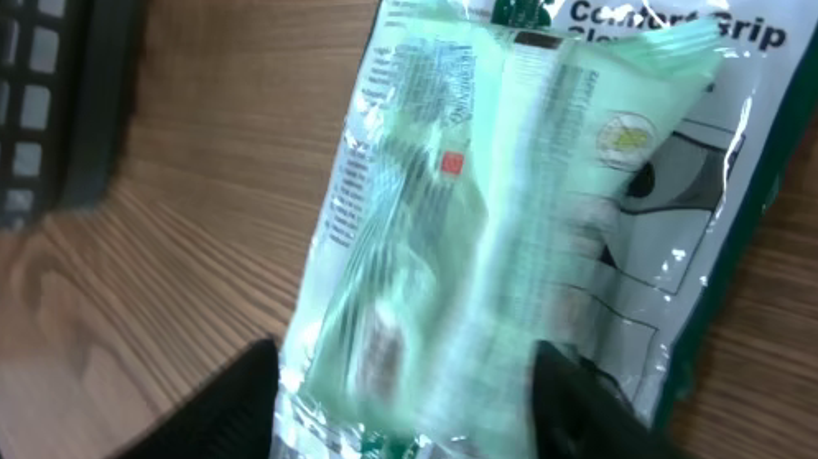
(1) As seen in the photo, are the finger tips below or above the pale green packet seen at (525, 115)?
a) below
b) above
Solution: a) below
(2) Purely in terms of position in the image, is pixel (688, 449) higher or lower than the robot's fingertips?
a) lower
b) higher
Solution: a) lower
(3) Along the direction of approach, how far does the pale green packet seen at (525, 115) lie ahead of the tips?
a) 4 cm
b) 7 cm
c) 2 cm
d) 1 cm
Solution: a) 4 cm
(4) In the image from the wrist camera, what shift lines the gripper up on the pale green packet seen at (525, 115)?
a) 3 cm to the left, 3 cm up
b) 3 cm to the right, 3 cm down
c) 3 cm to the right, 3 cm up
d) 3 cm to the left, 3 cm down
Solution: c) 3 cm to the right, 3 cm up
